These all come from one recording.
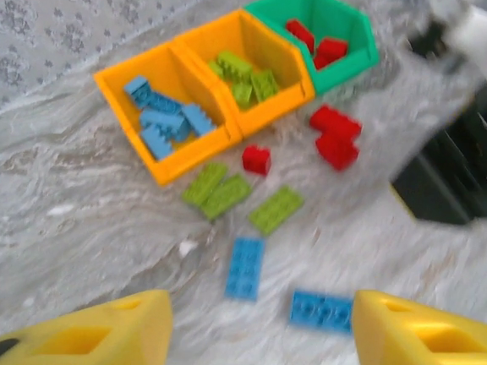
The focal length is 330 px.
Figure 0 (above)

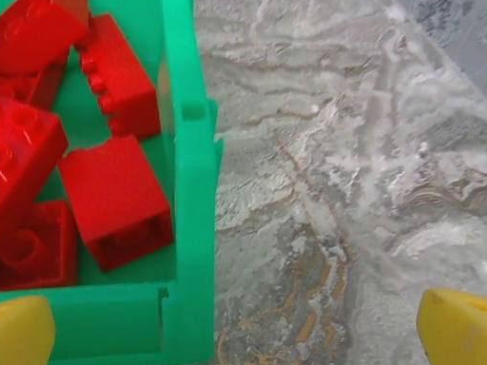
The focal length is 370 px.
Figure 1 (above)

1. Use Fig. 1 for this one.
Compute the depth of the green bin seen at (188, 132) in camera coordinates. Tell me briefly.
Approximately 0.098 m.
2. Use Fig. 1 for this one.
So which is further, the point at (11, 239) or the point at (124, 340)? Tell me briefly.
The point at (11, 239) is deeper.
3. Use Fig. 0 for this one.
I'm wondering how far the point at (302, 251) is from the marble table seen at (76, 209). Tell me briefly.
My estimate is 0.290 m.
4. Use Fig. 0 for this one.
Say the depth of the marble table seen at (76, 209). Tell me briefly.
0.429 m, roughly.
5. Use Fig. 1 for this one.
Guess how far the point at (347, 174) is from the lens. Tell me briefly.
It's about 0.193 m away.
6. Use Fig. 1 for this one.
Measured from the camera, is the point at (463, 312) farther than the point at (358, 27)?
no
